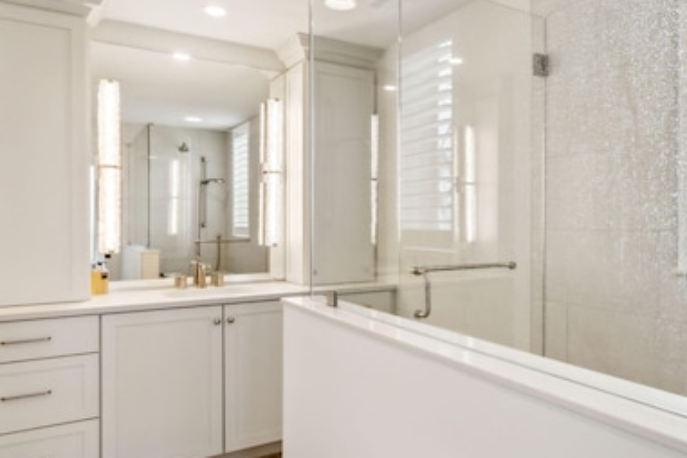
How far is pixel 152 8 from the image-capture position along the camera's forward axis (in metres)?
2.72

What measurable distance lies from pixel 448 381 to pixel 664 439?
422 millimetres

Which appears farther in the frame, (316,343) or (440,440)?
(316,343)

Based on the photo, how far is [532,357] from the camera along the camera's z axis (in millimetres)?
890

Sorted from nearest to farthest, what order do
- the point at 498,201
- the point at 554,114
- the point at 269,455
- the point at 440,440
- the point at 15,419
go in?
the point at 440,440 → the point at 554,114 → the point at 498,201 → the point at 15,419 → the point at 269,455

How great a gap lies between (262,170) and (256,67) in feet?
1.95

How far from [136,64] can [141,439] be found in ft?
6.10

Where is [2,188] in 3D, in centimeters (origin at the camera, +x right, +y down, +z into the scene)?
(-139, -17, 250)

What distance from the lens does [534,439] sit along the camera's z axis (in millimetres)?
737

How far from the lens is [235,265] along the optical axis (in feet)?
10.7

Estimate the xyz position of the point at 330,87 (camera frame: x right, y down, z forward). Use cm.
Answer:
(-3, -51, 194)

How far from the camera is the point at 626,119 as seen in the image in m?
1.07

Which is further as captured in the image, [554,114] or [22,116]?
[22,116]

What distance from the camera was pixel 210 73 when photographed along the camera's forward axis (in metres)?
3.17

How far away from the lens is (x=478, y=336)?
111 centimetres

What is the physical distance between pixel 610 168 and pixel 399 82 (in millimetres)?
983

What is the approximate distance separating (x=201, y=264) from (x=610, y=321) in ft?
8.24

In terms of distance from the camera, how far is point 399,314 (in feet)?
4.60

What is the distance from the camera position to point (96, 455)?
2507 millimetres

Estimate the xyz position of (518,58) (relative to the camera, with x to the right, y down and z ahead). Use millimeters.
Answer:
(522, -506, 1516)

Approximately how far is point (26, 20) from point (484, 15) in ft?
6.49

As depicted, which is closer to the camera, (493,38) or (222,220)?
(493,38)

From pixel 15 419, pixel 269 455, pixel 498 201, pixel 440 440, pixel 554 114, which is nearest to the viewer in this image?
pixel 440 440
